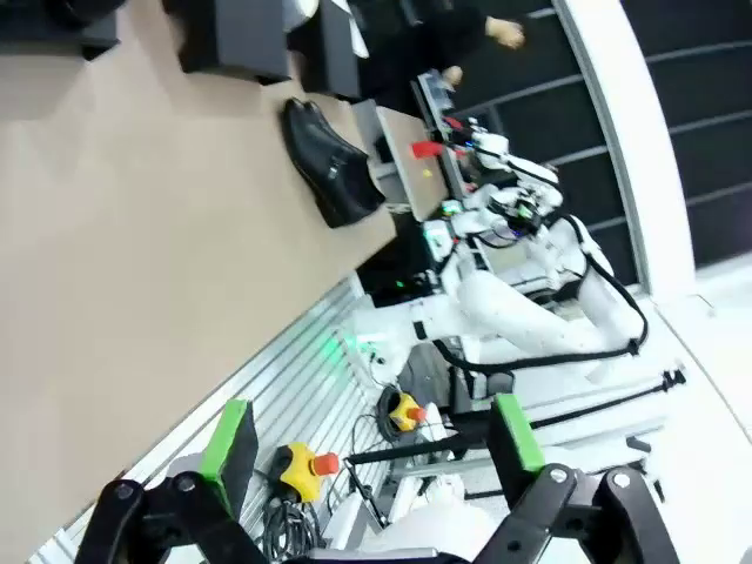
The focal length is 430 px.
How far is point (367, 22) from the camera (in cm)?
411.9
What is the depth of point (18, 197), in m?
0.263
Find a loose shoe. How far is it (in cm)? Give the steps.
Pixel: (331, 162)
Edge pixels: (295, 97), (363, 219)
Apparent size = √((363 - 295)² + (219 - 97)²) = 140 px
Physical size ≈ 26.6 cm
Distance = focal length × physical size / apparent size = 430 × 26.6 / 140 = 81.7 cm
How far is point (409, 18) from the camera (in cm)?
397.1
